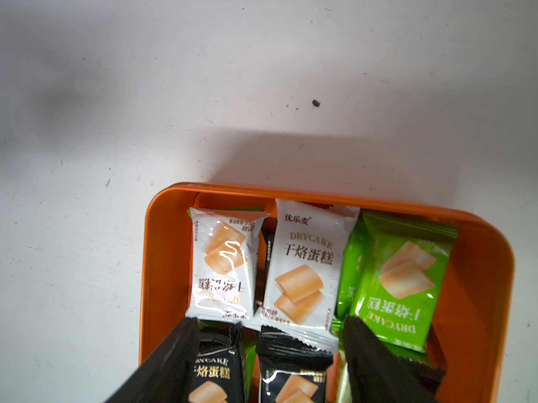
- Treating the image as a 2D array with row 0 at the bottom, is the black packet at pixel (x=293, y=365) in a lower-numbered row than the white packet at pixel (x=226, y=231)?
- yes
- If an object at the centre and the green packet at pixel (x=408, y=251) were listed from left to right, would the green packet at pixel (x=408, y=251) be listed after or before the centre object?
- after
- After a 90-degree counterclockwise rotation of the image, is the green packet at pixel (x=408, y=251) positioned below or above the white packet at pixel (x=226, y=231)?
- above
